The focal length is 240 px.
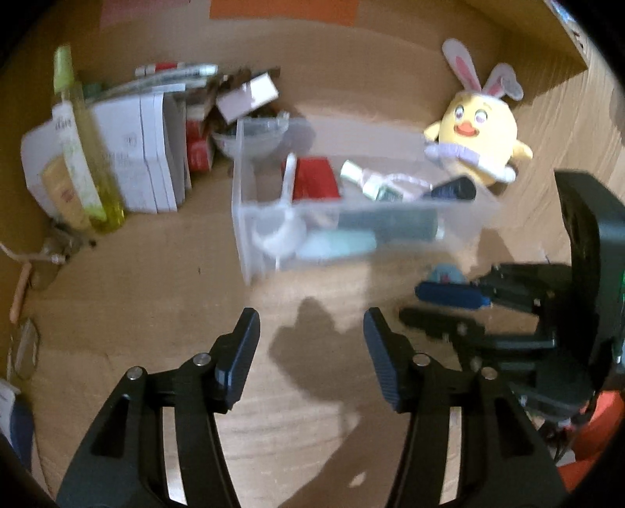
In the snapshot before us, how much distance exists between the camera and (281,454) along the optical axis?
10.9cm

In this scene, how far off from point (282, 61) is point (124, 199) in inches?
11.07

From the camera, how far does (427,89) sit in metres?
0.329

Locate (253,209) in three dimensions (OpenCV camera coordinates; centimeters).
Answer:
(-3.3, -2.5, 13.3)

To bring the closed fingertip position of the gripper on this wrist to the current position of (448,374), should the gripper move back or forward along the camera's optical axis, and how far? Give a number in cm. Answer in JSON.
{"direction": "back", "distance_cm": 6.4}

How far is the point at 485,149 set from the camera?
0.279 meters

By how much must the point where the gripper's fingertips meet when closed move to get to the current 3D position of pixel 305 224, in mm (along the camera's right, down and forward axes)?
(-4, -53, 24)

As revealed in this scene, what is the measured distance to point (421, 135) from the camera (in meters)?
0.285

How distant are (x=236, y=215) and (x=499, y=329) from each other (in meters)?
0.261

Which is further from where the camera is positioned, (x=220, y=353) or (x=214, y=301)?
(x=214, y=301)

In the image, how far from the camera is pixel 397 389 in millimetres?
64

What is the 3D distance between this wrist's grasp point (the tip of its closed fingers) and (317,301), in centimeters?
5.7

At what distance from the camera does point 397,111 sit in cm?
36.2

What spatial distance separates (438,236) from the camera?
21.0 cm

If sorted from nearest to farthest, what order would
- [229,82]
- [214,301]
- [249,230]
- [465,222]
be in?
1. [249,230]
2. [214,301]
3. [465,222]
4. [229,82]

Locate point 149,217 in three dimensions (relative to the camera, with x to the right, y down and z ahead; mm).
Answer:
(-184, -40, 224)

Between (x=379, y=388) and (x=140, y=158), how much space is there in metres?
0.286

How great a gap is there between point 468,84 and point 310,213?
1.406 feet

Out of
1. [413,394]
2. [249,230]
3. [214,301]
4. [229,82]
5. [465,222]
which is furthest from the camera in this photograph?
[229,82]

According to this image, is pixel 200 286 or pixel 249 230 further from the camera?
pixel 200 286

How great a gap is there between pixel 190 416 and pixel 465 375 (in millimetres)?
90

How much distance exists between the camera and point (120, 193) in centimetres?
20.3

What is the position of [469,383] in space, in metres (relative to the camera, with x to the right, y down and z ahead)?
(0.055, 0.046, 0.061)

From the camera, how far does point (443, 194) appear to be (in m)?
0.192

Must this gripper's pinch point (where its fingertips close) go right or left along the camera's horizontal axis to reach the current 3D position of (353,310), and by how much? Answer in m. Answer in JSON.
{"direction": "right", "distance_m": 0.033}

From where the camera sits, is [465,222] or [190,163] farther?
[190,163]

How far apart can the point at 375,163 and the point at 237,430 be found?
33.4 cm
